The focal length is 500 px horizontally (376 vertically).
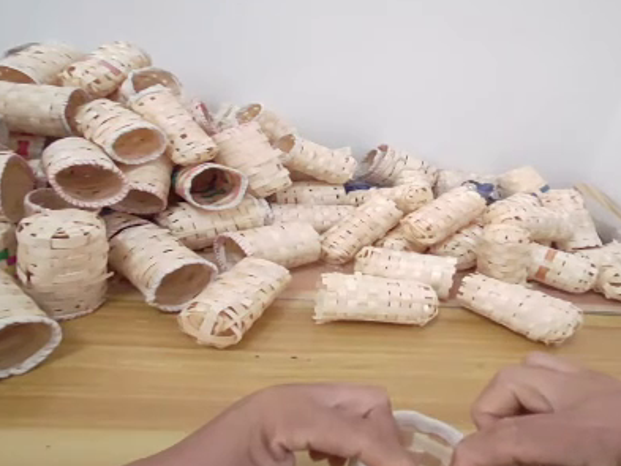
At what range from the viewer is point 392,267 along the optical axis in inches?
21.12

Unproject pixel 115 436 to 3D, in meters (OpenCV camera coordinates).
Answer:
(-0.120, 0.166, 0.355)

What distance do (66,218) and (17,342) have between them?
0.423 ft

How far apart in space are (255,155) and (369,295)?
0.830 feet

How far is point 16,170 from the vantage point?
1.613 ft

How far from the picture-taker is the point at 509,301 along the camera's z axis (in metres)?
0.485

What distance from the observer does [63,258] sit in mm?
417

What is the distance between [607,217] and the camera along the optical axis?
0.703 meters

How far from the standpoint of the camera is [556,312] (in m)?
0.465

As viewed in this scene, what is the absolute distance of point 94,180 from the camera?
536 millimetres

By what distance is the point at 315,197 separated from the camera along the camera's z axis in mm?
676

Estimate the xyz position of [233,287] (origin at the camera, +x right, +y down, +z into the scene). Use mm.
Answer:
(-62, 58, 449)

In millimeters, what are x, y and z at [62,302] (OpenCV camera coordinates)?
(-201, 72, 448)

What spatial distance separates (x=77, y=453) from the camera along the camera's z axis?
345 mm
